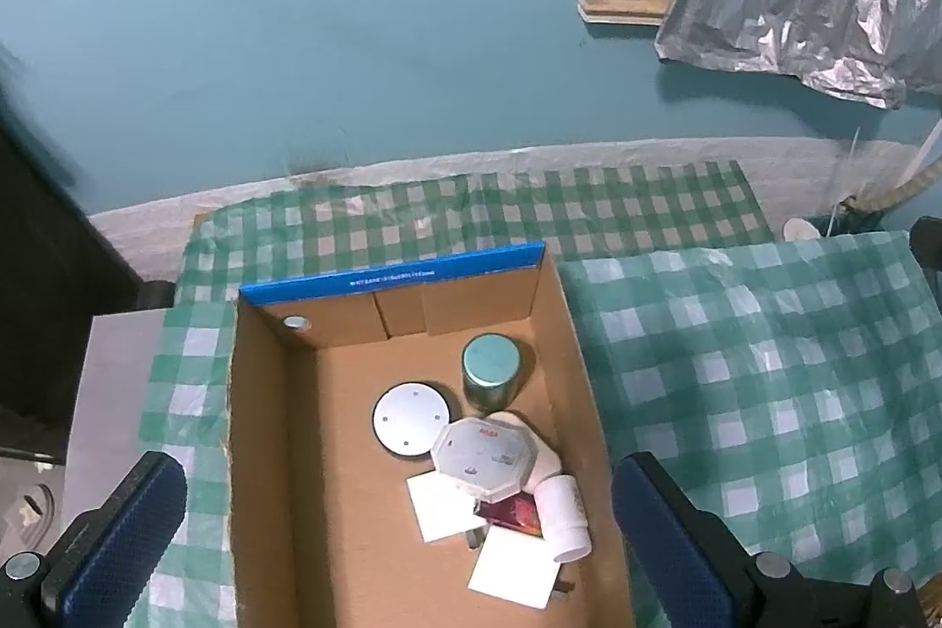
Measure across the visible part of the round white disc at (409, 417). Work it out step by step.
True size ~ 6.0 cm
Endpoints: (389, 451), (430, 385)
Apparent size = sqrt((430 - 389)**2 + (451 - 385)**2) = 78 px
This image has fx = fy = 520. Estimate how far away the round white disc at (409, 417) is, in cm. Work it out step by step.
Depth = focal length * true size / apparent size = 520 * 6.0 / 78 = 40.0 cm
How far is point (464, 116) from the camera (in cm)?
85.8
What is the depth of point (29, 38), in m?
0.606
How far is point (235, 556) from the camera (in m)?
0.277
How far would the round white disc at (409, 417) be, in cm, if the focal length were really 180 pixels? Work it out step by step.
Depth = focal length * true size / apparent size = 180 * 6.0 / 78 = 13.8 cm
